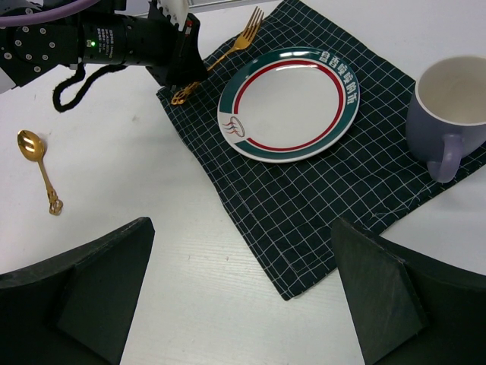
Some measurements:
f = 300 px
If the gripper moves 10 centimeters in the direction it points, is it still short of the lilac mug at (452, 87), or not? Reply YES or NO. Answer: YES
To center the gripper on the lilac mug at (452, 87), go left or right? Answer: right
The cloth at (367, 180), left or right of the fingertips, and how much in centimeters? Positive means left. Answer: -14.9
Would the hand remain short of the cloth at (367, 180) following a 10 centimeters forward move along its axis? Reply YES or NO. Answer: YES
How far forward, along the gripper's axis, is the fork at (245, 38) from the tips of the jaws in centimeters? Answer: 41.1
